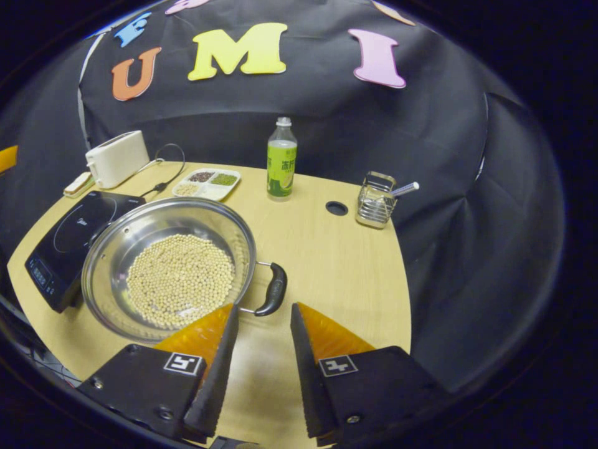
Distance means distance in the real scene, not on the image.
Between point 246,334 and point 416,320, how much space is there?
2.800 feet

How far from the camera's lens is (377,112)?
51.2 centimetres

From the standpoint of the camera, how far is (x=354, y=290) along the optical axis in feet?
1.018

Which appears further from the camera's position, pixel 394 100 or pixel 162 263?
pixel 394 100

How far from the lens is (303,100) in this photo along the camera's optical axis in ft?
1.698

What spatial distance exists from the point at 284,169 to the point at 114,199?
0.420m

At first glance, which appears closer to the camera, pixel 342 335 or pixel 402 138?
pixel 342 335

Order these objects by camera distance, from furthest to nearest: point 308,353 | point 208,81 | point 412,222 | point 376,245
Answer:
1. point 412,222
2. point 208,81
3. point 376,245
4. point 308,353

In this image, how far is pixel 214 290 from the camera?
251mm

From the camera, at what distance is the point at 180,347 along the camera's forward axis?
71 millimetres

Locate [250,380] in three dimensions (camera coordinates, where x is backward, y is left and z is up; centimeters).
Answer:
(-17.5, 4.9, -22.6)

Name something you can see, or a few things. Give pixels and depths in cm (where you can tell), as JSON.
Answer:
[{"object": "black induction cooktop", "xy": [77, 243]}, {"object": "steel pot", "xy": [115, 250], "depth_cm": 22.1}]

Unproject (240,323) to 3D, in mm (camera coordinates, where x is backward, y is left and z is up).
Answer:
(-240, 77, -160)

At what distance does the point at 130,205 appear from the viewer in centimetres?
31.7

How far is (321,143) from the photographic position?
61.9cm

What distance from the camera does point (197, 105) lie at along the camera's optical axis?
52.3cm

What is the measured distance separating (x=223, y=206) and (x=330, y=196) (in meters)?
0.314

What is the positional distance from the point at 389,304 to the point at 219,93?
2.629 feet
